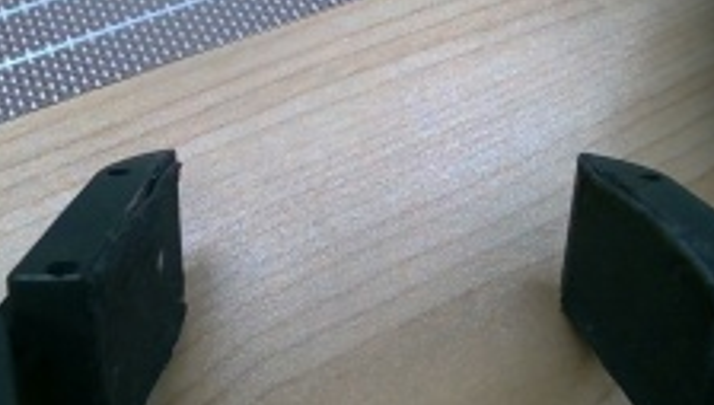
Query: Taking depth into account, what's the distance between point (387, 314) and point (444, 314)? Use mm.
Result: 9 mm
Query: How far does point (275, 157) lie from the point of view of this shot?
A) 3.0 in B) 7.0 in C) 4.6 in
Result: C)
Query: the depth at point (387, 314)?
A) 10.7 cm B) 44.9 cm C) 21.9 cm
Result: A)
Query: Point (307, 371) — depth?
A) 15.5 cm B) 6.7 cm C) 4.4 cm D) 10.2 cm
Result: D)
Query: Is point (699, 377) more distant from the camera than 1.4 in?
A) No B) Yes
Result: B)
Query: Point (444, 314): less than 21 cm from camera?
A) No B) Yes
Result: B)
